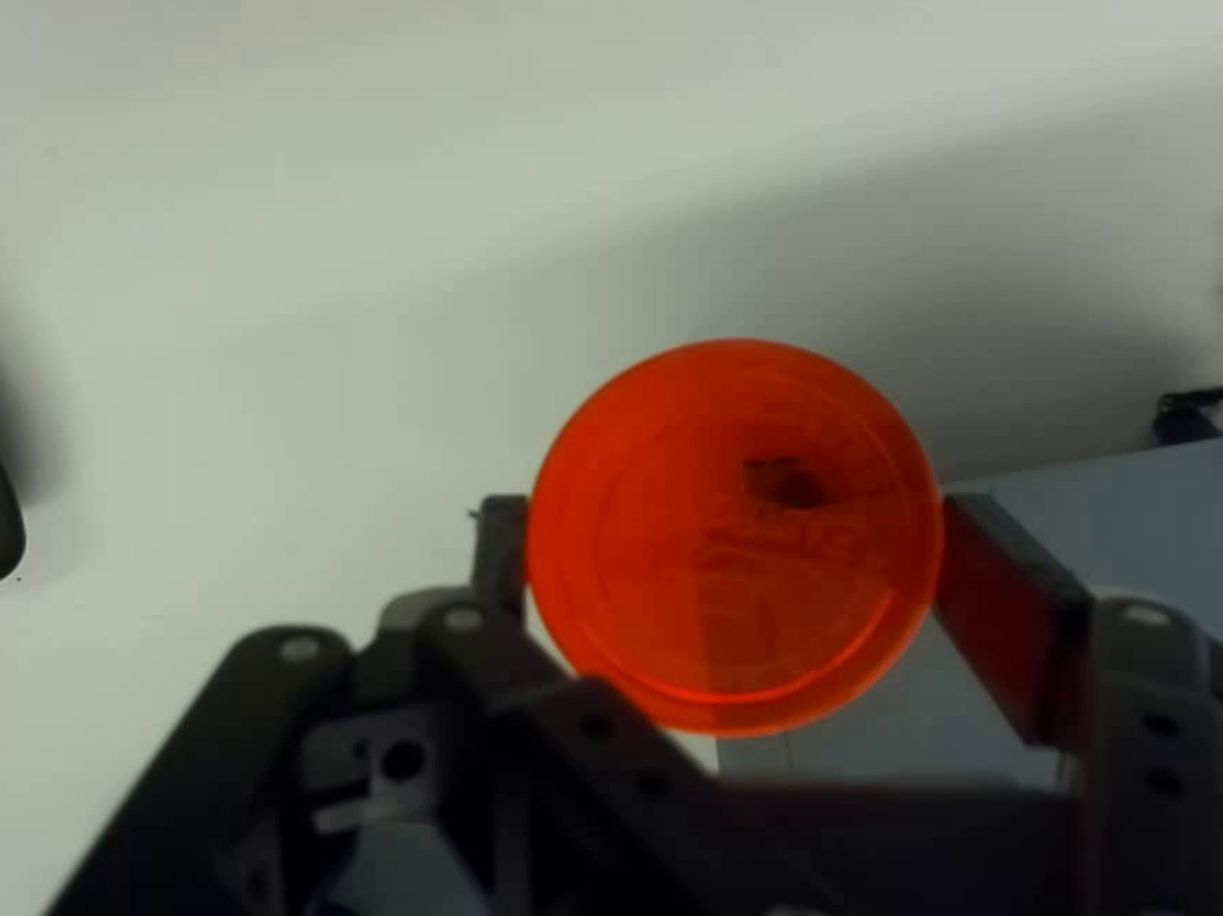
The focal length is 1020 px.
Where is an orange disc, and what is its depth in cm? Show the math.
Pixel: (732, 530)
Edge pixels: (567, 425), (906, 645)
Size in the image = √((906 − 567)² + (645 − 425)²) = 404 px
Physical size ≈ 6.3 cm
Depth = focal length × physical size ÷ size in the image = 1020 × 6.3 ÷ 404 = 15.9 cm
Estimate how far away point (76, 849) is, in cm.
52.1
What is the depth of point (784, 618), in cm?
16.2
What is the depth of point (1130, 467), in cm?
29.4
